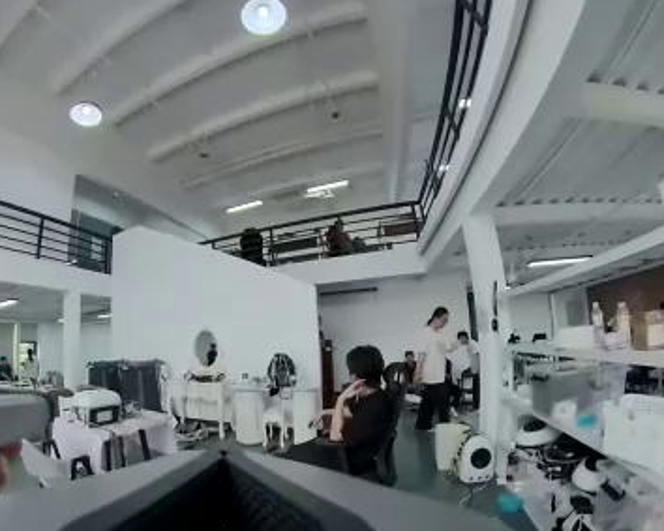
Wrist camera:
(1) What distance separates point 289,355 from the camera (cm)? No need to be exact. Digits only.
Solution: 373
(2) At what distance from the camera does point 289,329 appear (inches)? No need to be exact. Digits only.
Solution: 150
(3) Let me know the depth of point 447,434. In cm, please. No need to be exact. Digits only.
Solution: 247
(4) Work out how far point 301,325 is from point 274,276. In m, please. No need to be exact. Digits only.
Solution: 0.79
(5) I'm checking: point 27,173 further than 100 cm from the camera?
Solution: Yes.
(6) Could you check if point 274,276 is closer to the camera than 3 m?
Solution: No.
